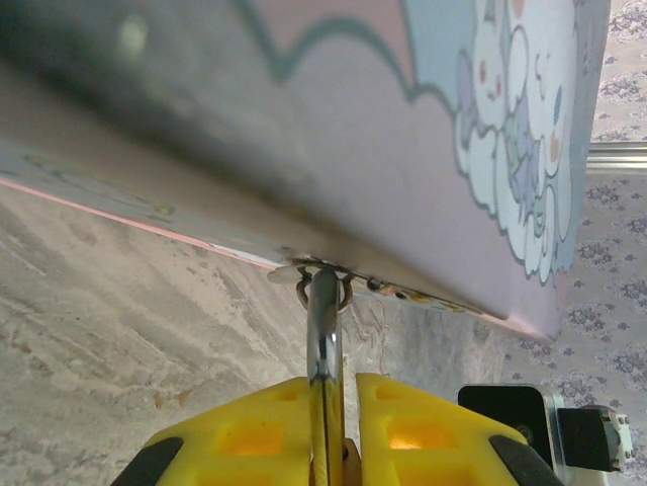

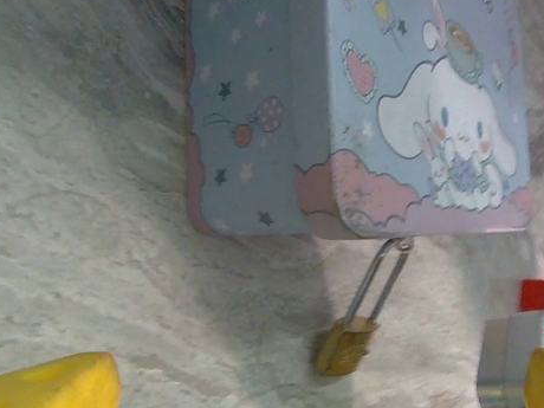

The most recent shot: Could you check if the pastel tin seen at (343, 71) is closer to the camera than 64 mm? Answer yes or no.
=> no
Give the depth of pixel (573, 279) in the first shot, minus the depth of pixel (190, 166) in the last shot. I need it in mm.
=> 481
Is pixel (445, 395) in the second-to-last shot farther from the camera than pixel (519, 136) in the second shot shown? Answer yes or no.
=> yes
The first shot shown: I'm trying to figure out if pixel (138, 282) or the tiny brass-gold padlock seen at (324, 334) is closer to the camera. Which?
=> tiny brass-gold padlock seen at (324, 334)
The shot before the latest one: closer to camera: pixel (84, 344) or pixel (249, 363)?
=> pixel (84, 344)
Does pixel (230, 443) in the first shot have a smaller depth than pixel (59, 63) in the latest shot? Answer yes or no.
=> yes
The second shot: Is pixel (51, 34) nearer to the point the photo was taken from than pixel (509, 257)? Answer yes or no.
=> yes
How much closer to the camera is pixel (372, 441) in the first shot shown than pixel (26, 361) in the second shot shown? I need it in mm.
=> 80
